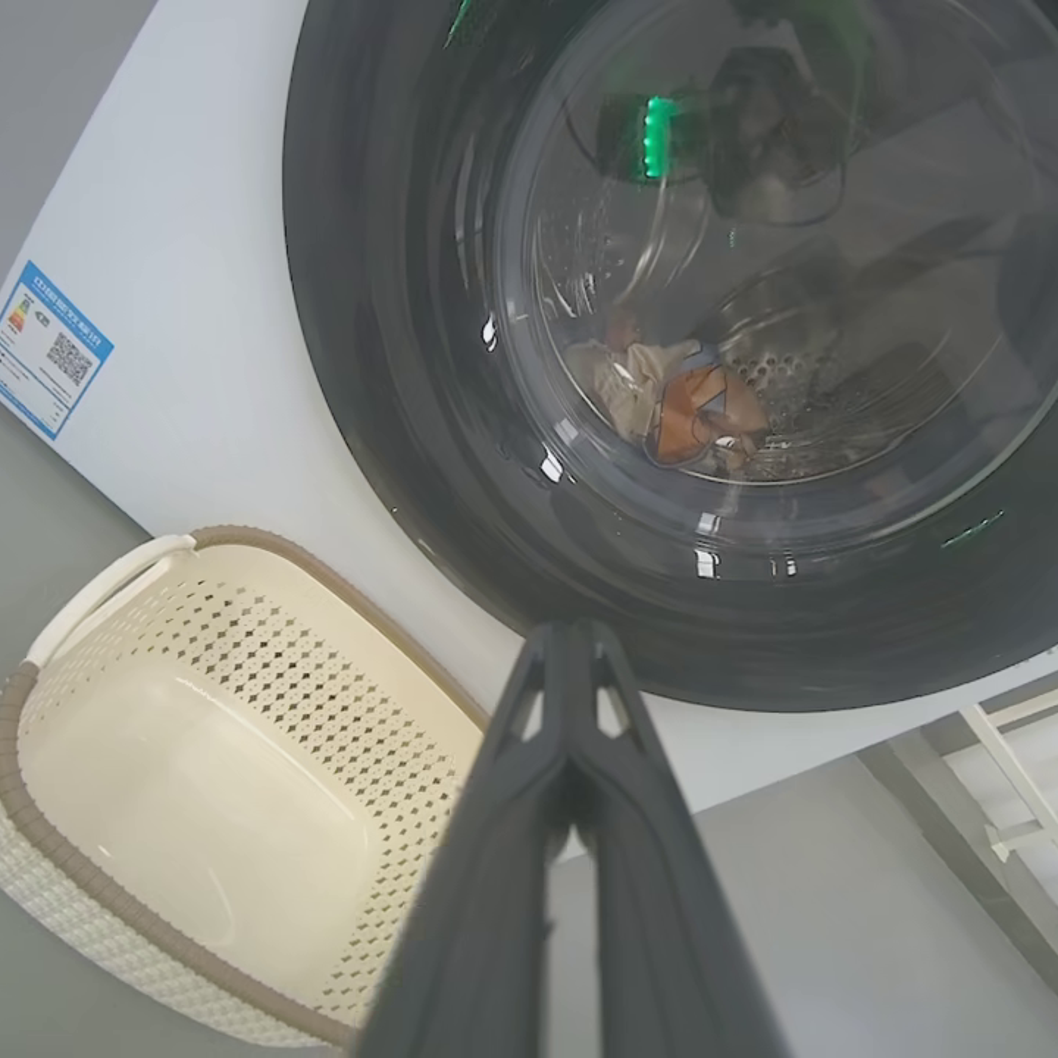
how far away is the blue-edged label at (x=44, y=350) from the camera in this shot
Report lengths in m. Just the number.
0.439

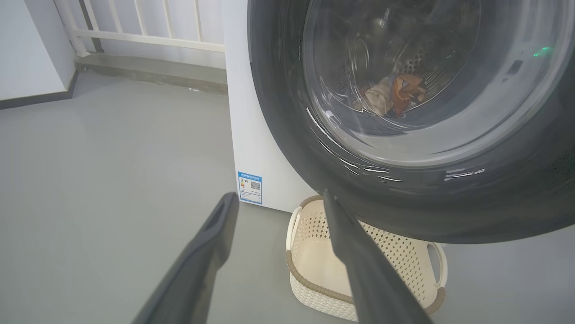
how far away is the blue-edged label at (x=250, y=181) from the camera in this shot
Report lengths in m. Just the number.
0.583

